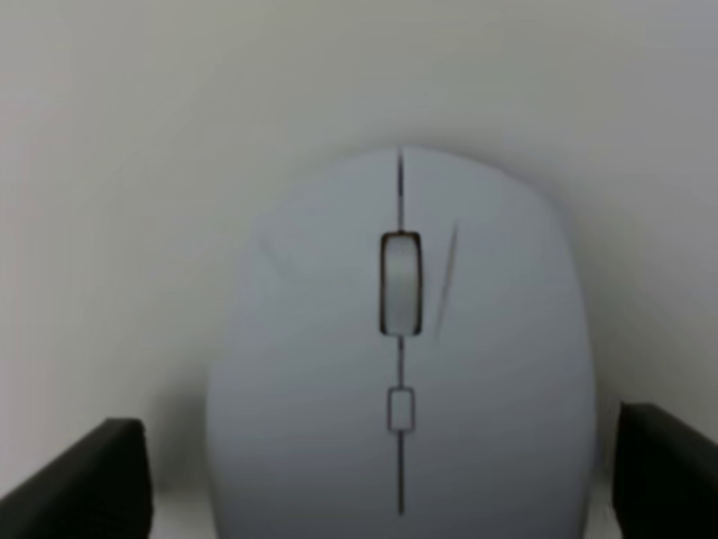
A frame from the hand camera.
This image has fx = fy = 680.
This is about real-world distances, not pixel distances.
The distance of the spot at pixel column 577, row 407 from the spot at pixel column 250, row 87 is about 0.079 m.
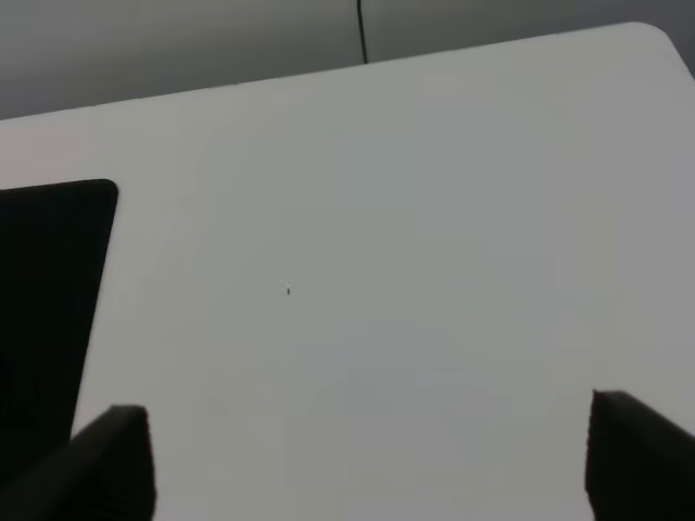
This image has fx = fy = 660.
The distance of the spot at pixel column 164, row 221 from the spot at pixel column 629, row 263 is about 0.335 m.
